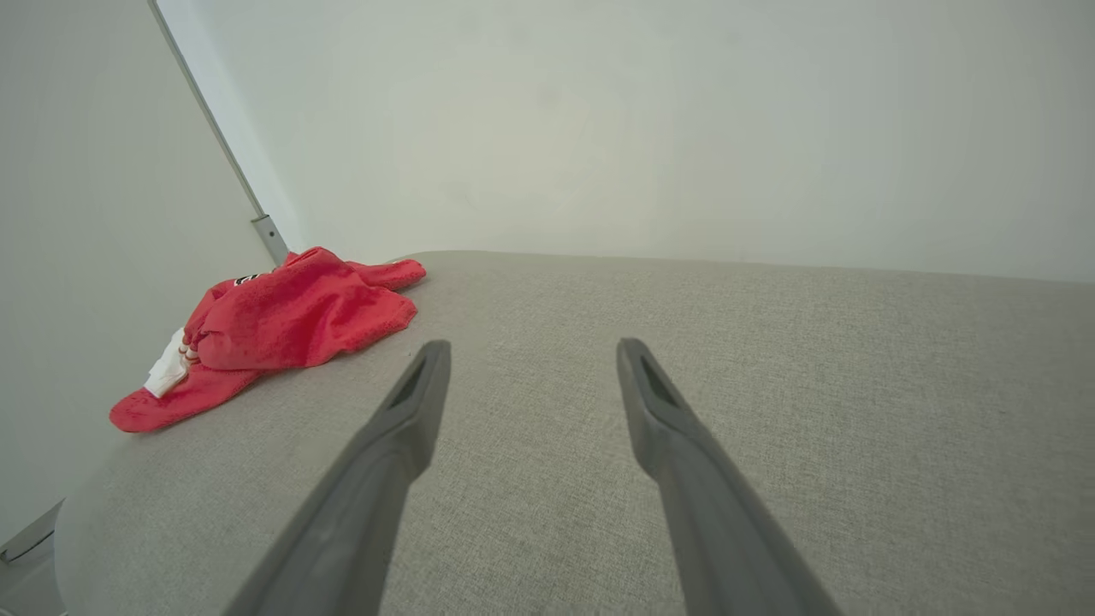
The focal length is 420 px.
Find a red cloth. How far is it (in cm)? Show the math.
Pixel: (287, 317)
Opposite edges: (240, 278), (277, 369)
Apparent size = sqrt((277 - 240)^2 + (369 - 278)^2) = 98 px
Real size ≈ 7.8 cm
Depth = focal length * real size / apparent size = 420 * 7.8 / 98 = 33.4 cm
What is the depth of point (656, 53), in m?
0.452
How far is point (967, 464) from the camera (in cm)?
16.7
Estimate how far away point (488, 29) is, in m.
0.534
